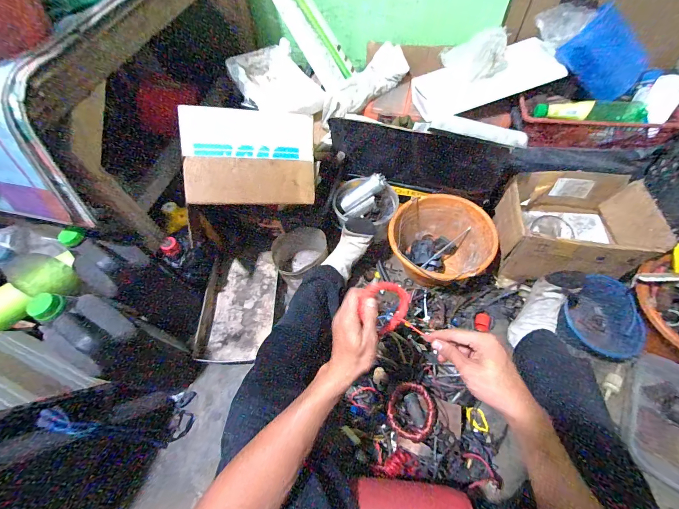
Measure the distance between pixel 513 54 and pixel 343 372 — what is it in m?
0.86

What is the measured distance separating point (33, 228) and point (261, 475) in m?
0.87

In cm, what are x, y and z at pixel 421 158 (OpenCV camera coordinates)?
(21.8, -25.7, 81.8)

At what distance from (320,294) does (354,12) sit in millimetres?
798

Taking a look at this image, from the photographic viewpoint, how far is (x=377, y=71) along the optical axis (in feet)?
2.96

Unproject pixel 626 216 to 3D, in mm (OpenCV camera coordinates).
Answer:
(704, -93, 754)

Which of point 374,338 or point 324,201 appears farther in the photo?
point 324,201

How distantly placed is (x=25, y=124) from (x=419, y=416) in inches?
33.72

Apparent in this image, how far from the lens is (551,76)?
0.72m

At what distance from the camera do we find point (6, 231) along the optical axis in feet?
2.43

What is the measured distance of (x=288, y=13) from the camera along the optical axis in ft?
2.57

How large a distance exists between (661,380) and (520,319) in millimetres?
339

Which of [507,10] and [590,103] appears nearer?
[590,103]

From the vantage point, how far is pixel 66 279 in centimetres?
66.3

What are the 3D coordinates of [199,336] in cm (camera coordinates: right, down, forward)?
(-36.9, 21.6, 80.7)

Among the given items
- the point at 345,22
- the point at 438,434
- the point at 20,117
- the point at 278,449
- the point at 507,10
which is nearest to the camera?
the point at 278,449

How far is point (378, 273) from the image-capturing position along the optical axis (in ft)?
2.88

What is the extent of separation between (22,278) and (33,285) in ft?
0.09

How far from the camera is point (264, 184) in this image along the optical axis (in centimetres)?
66.0

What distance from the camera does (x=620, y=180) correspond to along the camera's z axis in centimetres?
77.1

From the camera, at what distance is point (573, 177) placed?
77.8 cm

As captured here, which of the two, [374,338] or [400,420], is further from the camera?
[400,420]

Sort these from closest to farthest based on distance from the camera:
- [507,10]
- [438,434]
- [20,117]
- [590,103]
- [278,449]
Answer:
[278,449] < [20,117] < [438,434] < [590,103] < [507,10]
